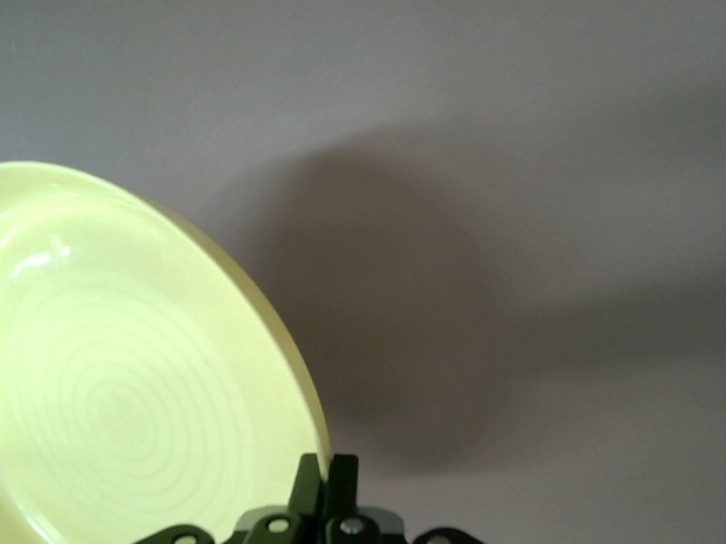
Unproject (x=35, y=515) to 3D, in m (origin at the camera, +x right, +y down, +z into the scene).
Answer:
(-0.138, 0.103, 0.219)

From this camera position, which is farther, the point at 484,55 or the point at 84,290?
the point at 484,55

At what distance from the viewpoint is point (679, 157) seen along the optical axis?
0.722 feet

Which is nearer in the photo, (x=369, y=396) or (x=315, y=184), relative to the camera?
(x=315, y=184)

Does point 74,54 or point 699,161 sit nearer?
point 699,161

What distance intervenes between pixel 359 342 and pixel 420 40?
0.501 feet

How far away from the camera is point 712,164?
0.217 m

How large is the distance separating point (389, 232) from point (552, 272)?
8.0 centimetres

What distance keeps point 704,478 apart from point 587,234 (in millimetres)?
137

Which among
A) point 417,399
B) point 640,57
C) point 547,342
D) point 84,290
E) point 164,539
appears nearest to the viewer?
point 164,539

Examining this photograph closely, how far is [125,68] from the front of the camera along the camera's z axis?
0.286 m

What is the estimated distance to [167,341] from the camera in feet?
0.595

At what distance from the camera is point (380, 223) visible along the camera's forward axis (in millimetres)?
268

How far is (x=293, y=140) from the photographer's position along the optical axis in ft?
0.884

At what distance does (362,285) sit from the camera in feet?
0.920

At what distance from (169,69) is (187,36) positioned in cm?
2.0

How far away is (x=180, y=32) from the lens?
0.891 ft

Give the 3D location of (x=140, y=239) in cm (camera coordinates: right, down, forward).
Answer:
(-7.1, -1.0, 17.1)

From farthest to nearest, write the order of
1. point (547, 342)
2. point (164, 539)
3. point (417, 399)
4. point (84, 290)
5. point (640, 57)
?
point (417, 399), point (547, 342), point (640, 57), point (84, 290), point (164, 539)

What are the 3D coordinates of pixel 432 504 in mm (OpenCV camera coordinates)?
(41, 137, 307)

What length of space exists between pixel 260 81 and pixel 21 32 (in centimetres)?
14.8

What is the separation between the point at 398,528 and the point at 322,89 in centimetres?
20.1

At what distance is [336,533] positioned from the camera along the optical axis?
113 millimetres
